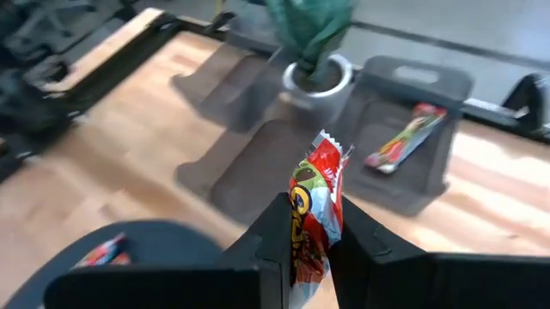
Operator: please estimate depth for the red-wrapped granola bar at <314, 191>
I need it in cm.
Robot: 8.7
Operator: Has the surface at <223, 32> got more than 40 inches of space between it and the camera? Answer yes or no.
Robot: No.
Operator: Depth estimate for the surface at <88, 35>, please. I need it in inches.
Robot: 97.9
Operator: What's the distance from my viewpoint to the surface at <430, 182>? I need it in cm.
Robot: 36.8
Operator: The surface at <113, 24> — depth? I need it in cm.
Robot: 252.6
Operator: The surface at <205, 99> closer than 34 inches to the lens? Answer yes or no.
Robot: Yes.
